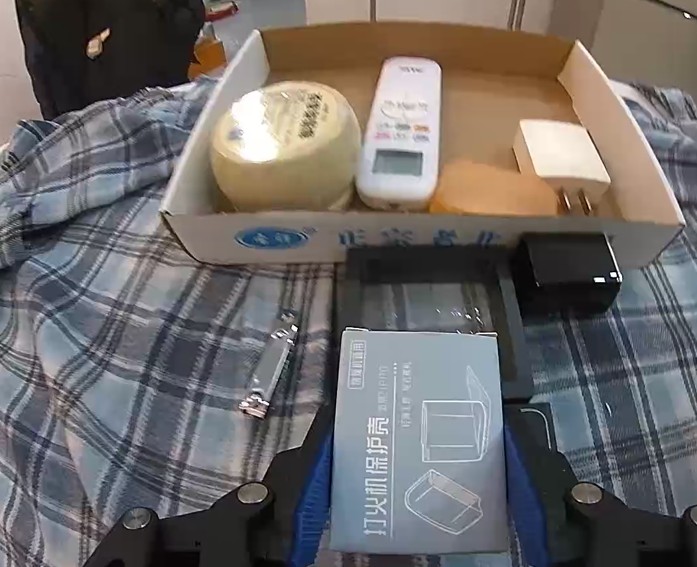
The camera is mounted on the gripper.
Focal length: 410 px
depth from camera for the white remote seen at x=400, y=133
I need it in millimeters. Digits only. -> 211
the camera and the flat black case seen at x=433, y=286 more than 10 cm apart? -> yes
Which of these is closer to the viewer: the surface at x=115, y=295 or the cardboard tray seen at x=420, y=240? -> cardboard tray seen at x=420, y=240
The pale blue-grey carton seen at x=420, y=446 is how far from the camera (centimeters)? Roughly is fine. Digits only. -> 10
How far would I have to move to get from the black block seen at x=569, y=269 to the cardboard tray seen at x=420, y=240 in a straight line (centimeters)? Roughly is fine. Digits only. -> 6
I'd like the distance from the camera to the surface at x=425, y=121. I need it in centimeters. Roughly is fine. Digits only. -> 22
